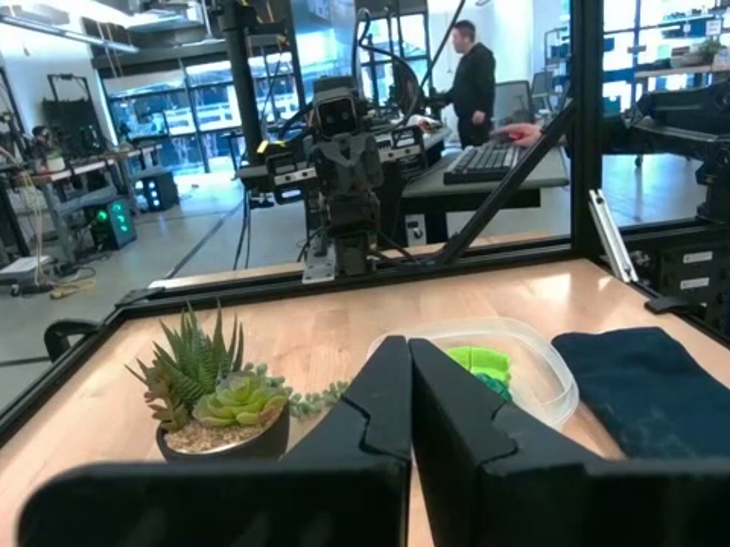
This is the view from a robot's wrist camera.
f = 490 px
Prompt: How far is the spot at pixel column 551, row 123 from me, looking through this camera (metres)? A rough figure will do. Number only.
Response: 0.71

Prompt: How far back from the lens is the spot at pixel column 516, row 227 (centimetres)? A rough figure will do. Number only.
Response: 95

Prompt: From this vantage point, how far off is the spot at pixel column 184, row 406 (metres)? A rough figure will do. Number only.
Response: 0.37

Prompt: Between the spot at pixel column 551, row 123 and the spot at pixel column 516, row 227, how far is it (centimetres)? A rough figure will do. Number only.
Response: 27

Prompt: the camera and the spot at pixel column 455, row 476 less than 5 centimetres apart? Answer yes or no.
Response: no

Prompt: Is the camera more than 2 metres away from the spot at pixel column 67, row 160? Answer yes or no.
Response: yes

